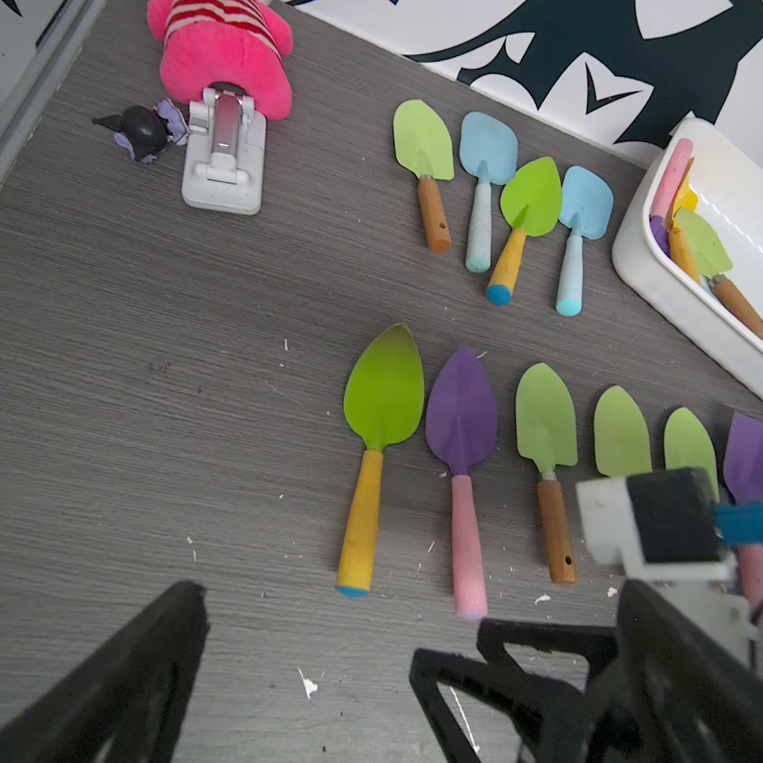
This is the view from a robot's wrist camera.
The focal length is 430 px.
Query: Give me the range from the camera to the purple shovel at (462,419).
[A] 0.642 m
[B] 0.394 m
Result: B
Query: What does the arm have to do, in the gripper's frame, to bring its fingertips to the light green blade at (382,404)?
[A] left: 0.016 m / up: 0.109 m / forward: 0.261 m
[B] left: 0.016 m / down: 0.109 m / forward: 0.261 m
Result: B
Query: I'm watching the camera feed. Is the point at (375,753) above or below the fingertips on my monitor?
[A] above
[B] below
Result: B
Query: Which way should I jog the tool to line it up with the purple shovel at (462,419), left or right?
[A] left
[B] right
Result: B
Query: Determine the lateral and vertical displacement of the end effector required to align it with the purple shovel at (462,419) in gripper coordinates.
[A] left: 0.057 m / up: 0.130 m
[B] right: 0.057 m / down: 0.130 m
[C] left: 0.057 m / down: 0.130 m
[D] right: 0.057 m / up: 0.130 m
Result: B
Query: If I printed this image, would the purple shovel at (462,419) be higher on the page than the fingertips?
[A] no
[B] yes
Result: B
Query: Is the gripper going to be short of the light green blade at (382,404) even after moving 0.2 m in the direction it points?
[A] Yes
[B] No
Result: A
